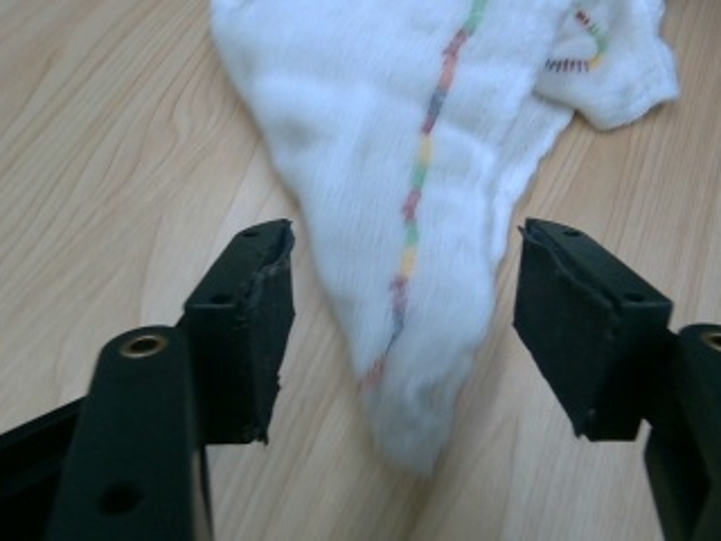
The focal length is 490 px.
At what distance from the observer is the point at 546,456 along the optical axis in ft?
0.442

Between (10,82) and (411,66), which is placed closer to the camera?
(411,66)

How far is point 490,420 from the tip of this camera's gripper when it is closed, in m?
0.056

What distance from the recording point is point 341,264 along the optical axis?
155 millimetres

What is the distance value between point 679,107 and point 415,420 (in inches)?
6.47

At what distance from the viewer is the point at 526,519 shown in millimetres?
128

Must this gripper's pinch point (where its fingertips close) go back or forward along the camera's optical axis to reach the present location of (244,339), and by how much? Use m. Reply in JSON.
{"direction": "back", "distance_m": 0.035}

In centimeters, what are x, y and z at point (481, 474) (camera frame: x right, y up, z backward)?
(3.3, -5.6, -13.3)

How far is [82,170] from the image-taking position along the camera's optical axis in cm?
18.7

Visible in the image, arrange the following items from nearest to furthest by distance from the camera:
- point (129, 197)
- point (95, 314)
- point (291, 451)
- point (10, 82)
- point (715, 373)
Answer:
point (715, 373) < point (291, 451) < point (95, 314) < point (129, 197) < point (10, 82)

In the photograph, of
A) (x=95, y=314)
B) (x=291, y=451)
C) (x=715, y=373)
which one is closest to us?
(x=715, y=373)

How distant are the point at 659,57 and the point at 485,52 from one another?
0.076 meters

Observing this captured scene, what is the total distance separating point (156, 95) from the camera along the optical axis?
0.204 m

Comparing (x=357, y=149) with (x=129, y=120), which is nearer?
(x=357, y=149)

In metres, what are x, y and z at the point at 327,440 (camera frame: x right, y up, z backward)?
(-0.009, -0.048, -0.139)

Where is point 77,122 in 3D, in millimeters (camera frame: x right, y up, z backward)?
(-113, 59, -199)

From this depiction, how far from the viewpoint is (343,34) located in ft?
0.567

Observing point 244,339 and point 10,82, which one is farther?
point 10,82

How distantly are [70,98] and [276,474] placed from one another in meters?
0.175

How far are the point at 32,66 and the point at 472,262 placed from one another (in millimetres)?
207

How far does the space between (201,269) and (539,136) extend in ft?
0.439

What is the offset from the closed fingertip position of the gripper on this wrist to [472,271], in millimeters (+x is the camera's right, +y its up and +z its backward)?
(21, 2, -39)

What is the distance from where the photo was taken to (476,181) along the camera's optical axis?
6.37 inches

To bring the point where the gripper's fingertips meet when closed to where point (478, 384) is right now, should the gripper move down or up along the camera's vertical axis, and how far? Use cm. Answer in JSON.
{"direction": "down", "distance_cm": 3.2}

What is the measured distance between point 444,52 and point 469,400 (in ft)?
0.376

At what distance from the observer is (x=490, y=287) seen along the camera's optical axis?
0.496 feet

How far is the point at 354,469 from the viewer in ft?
0.444
